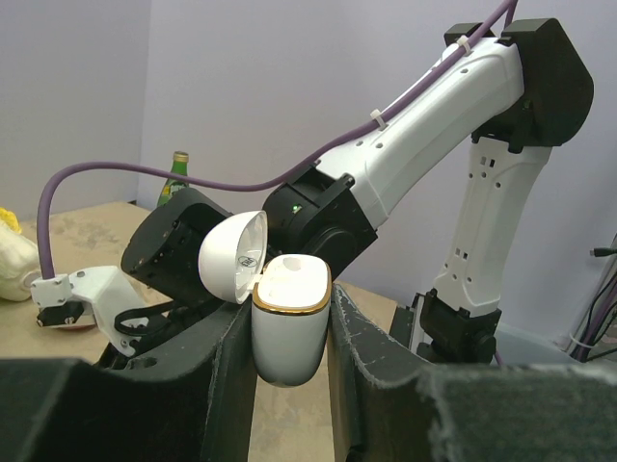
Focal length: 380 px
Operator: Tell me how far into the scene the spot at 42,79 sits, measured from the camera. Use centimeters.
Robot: I'd say 65.2cm.
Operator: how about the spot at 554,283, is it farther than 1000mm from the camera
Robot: no
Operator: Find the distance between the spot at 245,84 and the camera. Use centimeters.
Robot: About 79.5cm from the camera.
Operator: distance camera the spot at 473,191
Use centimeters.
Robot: 39.3cm.
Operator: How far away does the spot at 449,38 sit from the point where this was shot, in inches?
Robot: Estimated at 13.3in.
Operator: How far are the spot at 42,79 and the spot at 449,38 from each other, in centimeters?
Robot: About 68.3cm, straight-line.
